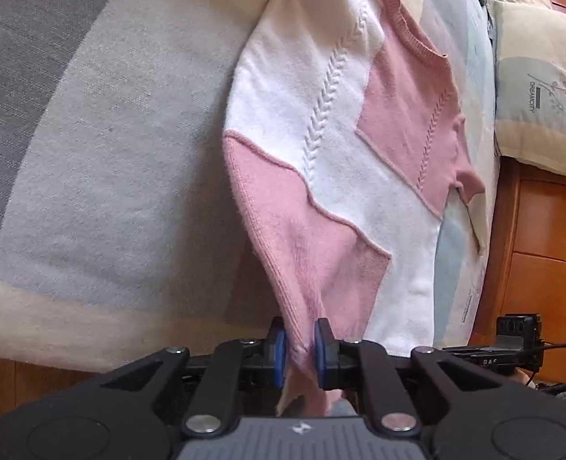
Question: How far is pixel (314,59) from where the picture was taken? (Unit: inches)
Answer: Looks like 10.2 in.

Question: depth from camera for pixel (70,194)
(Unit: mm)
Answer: I'd say 149 mm.

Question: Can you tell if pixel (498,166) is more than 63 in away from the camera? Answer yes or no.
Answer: no

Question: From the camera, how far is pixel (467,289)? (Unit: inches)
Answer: Depth: 28.7 in.

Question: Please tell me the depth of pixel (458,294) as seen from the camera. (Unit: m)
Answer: I'd say 0.675 m.

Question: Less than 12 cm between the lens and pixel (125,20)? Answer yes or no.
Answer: no

